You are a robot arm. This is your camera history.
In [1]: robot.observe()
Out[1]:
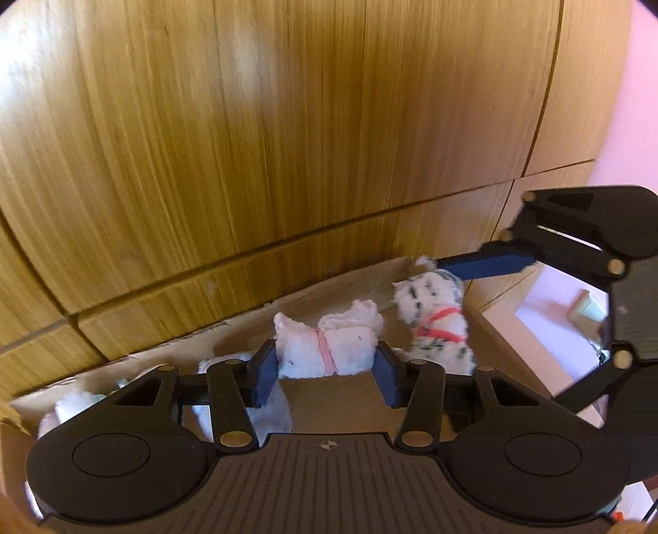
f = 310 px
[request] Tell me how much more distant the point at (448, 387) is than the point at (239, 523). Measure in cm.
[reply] 5.5 cm
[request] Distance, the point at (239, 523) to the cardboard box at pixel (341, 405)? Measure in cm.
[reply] 14.9 cm
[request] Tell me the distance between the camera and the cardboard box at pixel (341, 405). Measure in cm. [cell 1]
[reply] 17.9 cm
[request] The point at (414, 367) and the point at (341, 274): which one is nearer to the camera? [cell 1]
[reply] The point at (414, 367)
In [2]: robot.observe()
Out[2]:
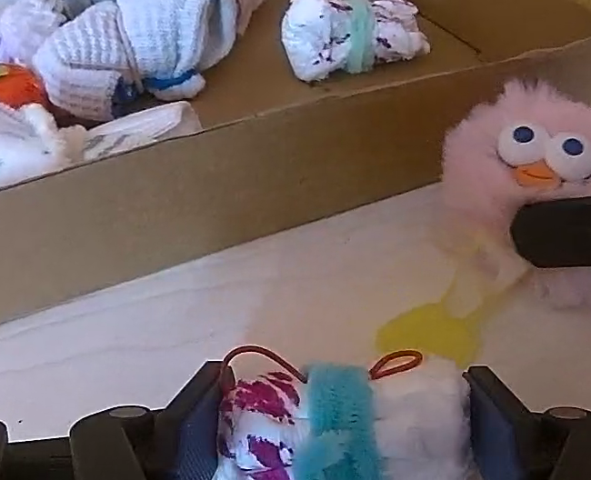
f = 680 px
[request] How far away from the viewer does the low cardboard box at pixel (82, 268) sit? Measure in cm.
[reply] 18.6 cm
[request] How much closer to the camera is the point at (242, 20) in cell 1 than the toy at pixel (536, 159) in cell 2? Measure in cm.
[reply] 9.3 cm
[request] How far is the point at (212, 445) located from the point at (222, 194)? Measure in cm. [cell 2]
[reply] 8.3 cm
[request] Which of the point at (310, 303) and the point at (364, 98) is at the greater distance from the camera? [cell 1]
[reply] The point at (310, 303)
